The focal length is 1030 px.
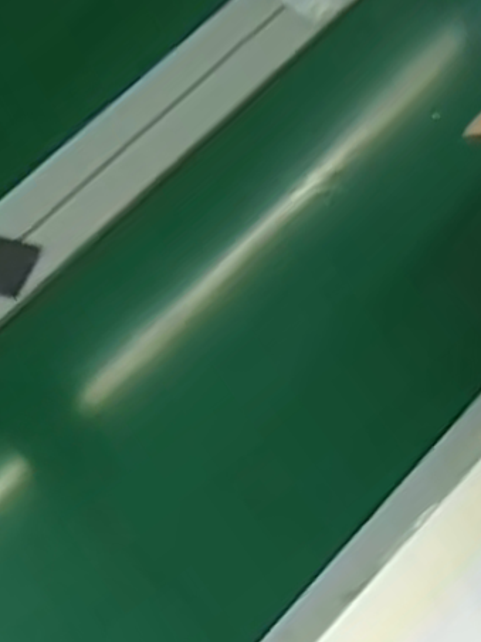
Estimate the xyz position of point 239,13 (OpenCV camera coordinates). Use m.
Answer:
(0.000, -0.246, 0.875)

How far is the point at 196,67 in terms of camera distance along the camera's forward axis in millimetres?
849

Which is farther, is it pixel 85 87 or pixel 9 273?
pixel 85 87

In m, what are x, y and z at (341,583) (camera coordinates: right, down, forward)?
(0.060, 0.157, 0.608)

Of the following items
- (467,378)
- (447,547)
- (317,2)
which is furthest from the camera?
(467,378)

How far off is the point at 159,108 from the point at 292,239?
26.5cm

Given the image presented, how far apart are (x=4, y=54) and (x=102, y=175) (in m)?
0.35

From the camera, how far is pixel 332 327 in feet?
3.58

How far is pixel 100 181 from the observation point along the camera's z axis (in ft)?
2.71

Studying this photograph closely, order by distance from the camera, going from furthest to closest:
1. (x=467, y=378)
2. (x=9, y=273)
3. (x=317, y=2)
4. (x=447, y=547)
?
(x=467, y=378) → (x=317, y=2) → (x=9, y=273) → (x=447, y=547)

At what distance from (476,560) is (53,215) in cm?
41.1

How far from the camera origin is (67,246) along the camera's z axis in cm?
79.5

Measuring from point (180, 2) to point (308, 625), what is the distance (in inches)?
27.91

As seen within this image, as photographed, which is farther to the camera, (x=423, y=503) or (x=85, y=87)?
(x=85, y=87)

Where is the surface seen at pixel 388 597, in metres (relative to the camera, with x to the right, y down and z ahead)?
(0.087, 0.163, 0.595)

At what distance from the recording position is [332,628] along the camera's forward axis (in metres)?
0.59

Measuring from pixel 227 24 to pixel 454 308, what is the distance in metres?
0.34

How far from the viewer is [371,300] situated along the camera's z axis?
1.05 metres

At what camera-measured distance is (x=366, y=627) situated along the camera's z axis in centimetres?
58.8

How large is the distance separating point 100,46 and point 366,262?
1.163 feet

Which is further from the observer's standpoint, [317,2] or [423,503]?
[317,2]

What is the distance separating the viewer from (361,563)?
0.61m

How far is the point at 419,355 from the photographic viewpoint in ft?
3.47
